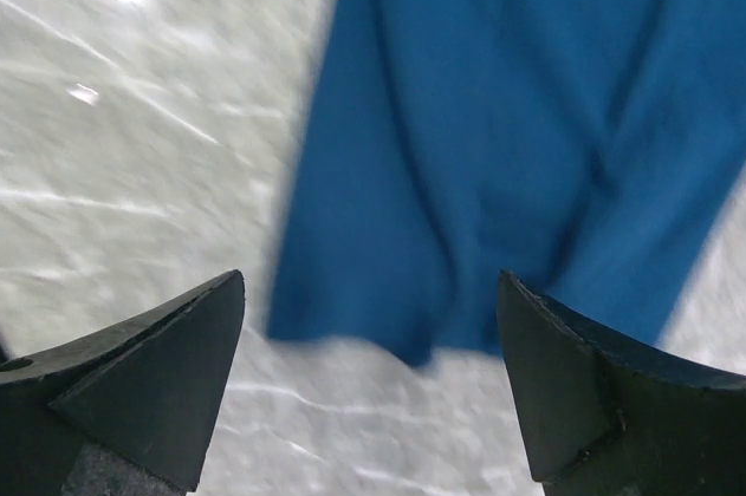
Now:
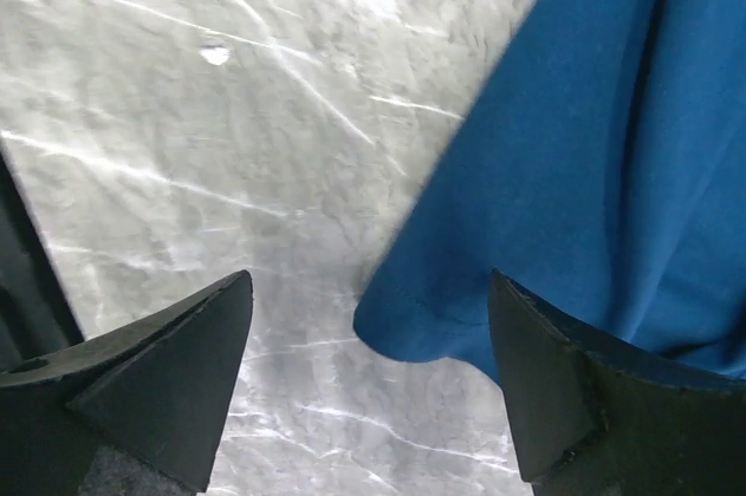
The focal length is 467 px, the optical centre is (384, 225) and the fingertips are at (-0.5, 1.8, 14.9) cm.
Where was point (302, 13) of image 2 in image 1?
[147, 58]
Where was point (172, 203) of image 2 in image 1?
[69, 217]
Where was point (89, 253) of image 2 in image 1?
[4, 271]
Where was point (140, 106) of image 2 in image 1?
[29, 142]
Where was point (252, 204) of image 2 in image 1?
[136, 209]
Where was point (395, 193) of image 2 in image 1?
[250, 183]
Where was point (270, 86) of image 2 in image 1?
[132, 113]
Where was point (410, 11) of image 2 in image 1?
[226, 44]
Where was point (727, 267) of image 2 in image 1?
[532, 216]
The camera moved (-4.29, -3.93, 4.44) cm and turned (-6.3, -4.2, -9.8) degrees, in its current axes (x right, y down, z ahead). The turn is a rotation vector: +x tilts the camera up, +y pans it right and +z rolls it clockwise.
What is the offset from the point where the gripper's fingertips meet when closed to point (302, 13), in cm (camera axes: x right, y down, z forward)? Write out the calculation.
Match in image 1: (147, 58)
Lens distortion: small
Corrected for the turn = (147, 58) rotated by (6.3, 4.2, 9.8) degrees = (214, -32)
Shift in x = 214 - 302 = -88 px
Pixels from centre = 214 - 384 = -170 px
Depth = (focal length · move right - pixels from centre · move ahead) / shift = (467 · (-4.29) - (-170) · 4.44) / (-88) = (-2003.43 - (-754.8)) / (-88) = -1248.63 / (-88) = 14.2 cm
Right of the camera = (x - centre x) · depth / focal length = (302 - 384) · 14.2 / 467 = -2.5 cm
Down from the camera = (y - centre y) · depth / focal length = (13 - 225) · 14.2 / 467 = -6.4 cm
Offset = (right, down, depth) - fingertips = (-2.5, -6.4, 14.2) - (-0.5, 1.8, 14.9) = (-2.0, -8.2, -0.7) cm
Between the fingers? no
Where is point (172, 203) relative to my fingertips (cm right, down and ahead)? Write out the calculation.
Match in image 1: (69, 217)
Lens distortion: small
Corrected for the turn = (69, 217) rotated by (6.3, 4.2, 9.8) degrees = (122, 118)
Shift in y = 118 - 203 = -85 px
Pixels from centre = 118 - 225 = -107 px
Depth = (focal length · move down - pixels from centre · move ahead) / shift = (467 · (-3.93) - (-107) · 4.44) / (-85) = (-1835.31 - (-475.08)) / (-85) = -1360.23 / (-85) = 16.0 cm
Right of the camera = (x - centre x) · depth / focal length = (172 - 384) · 16.0 / 467 = -7.3 cm
Down from the camera = (y - centre y) · depth / focal length = (203 - 225) · 16.0 / 467 = -0.8 cm
Offset = (right, down, depth) - fingertips = (-7.3, -0.8, 16.0) - (-0.5, 1.8, 14.9) = (-6.8, -2.6, 1.1) cm
Between the fingers? no
